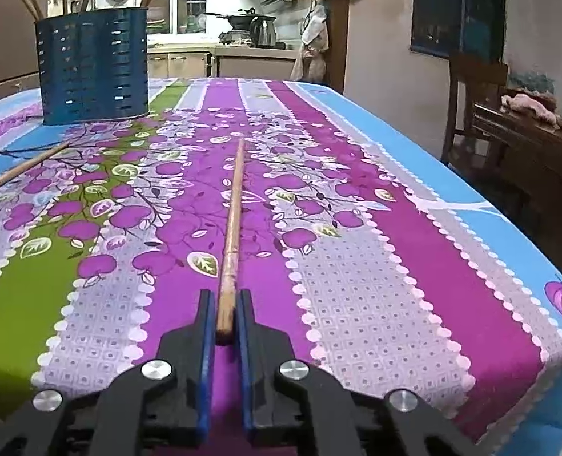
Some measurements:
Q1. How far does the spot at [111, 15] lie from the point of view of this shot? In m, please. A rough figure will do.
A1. Close to 0.31 metres.

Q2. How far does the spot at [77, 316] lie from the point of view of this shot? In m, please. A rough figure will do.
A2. Close to 0.12 metres.

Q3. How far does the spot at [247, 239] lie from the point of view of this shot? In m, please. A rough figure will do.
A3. Close to 0.18 metres.

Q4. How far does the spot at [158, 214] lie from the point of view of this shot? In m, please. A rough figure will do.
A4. Close to 0.19 metres.

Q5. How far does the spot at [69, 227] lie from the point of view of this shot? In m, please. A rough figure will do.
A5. Close to 0.17 metres.

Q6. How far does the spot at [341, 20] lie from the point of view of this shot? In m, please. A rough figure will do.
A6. Close to 1.40 metres.

